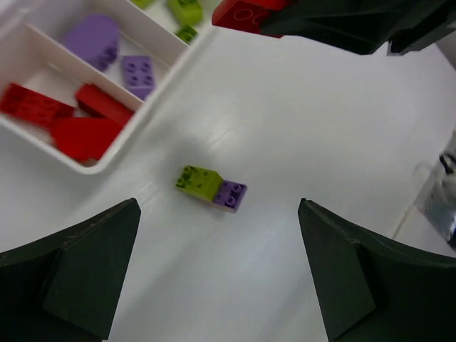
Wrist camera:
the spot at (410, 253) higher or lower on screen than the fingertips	Lower
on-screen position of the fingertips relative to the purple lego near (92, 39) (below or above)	Below
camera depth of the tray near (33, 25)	26.5 centimeters
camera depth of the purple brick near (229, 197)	31.3 centimeters
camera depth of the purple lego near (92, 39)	30.0 centimeters
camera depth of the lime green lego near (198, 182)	32.3 centimeters
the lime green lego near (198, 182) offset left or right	Left: 2.9 centimeters
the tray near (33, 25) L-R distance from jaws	Left: 18.0 centimeters
